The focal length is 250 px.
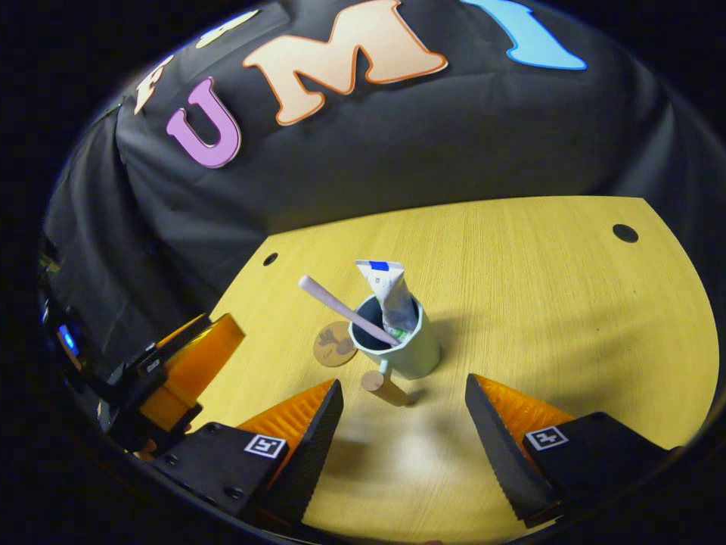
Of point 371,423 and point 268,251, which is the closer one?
point 371,423

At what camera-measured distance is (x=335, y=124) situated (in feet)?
1.324

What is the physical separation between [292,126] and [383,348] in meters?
0.519

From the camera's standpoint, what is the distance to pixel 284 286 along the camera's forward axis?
0.535 metres

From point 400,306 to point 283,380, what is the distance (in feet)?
0.849

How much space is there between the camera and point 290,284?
52.8cm

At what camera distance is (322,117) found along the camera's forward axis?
15.52 inches

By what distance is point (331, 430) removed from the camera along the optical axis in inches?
4.08

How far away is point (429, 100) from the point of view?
31.4 centimetres

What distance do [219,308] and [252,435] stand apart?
0.675 meters

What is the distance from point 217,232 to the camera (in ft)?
2.454

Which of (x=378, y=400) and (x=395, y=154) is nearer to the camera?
(x=378, y=400)

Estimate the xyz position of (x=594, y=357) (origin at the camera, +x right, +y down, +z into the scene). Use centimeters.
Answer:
(24.2, 10.5, 15.3)

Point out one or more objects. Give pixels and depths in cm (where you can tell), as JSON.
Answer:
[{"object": "round brown coaster", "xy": [334, 344], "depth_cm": 34.2}, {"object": "pale pink toothbrush", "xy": [340, 306]}]

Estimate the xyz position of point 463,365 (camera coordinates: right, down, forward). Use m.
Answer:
(0.109, 0.119, 0.235)

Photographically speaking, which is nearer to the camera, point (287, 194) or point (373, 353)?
point (373, 353)

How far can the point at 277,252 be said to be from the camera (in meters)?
0.698

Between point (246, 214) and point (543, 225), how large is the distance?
77.5 centimetres
